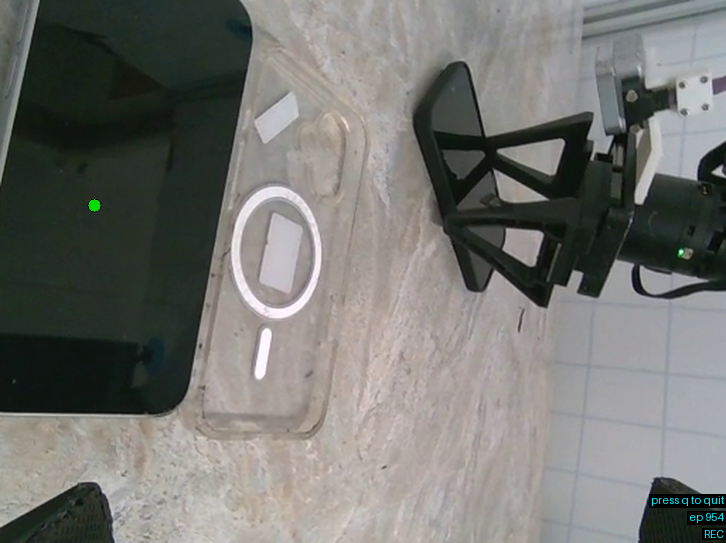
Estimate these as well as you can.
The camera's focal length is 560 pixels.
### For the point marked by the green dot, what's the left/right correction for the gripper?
7.9 centimetres to the left

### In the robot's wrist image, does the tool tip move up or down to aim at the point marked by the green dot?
up

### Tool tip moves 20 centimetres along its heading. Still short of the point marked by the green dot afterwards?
nope

